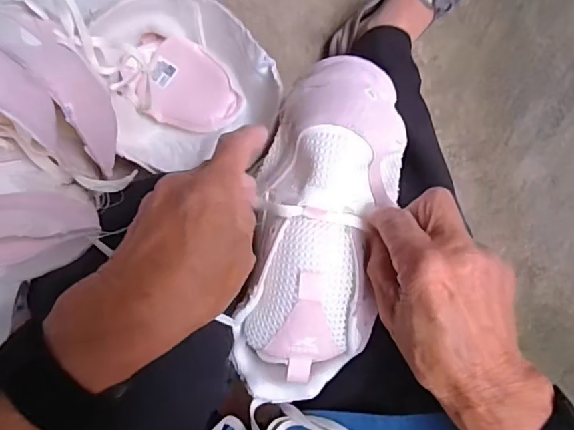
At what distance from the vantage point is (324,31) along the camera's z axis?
0.711 metres

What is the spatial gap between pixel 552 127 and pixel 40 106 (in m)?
0.747

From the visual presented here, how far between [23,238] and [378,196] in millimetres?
219

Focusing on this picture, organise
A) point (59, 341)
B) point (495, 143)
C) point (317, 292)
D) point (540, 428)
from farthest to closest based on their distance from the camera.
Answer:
point (495, 143)
point (317, 292)
point (540, 428)
point (59, 341)

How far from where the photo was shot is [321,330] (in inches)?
12.70

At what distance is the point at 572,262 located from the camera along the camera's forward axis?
771 millimetres

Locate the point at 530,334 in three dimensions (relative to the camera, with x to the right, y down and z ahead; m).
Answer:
(0.374, 0.183, 0.757)

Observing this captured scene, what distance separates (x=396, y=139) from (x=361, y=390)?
7.73 inches

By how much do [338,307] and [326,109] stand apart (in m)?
0.129

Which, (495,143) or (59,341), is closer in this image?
(59,341)

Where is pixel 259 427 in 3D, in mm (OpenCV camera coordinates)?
(-21, 167, 387)

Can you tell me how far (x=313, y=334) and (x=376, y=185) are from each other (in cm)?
10.9

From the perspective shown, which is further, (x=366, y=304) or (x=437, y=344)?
(x=366, y=304)

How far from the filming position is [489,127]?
0.749 meters

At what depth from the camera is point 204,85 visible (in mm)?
459

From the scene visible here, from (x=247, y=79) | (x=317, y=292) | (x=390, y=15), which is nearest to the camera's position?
(x=317, y=292)

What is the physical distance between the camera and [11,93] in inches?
9.67

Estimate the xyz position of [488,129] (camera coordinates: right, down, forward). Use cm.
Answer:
(30.7, -12.9, 74.8)

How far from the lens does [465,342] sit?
0.850 ft

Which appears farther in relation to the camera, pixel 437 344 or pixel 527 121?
pixel 527 121

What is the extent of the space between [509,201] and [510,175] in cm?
4.1

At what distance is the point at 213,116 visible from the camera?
1.457 ft

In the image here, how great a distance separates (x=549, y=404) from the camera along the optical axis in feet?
0.831
